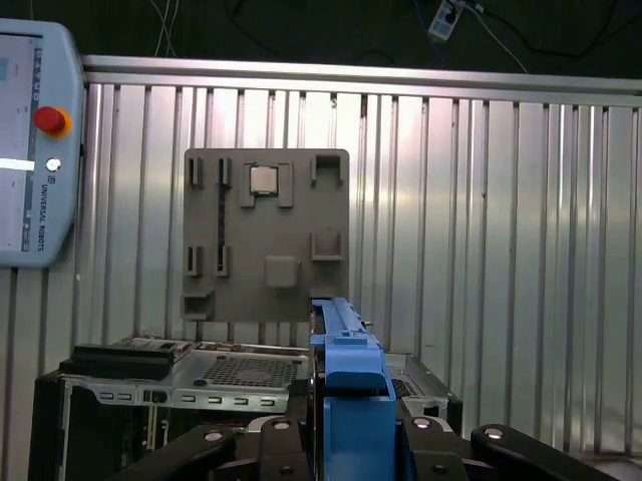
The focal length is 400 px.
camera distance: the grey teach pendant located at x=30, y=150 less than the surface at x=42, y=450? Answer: No.
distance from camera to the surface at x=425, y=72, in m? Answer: 0.516 m.
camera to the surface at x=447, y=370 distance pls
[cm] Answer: 51.1 cm.
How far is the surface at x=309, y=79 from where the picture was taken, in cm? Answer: 51.7 cm.
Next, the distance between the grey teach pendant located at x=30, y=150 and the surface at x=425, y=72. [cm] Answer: 50.2 cm.
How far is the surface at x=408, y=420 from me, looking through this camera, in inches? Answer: 4.8 in.
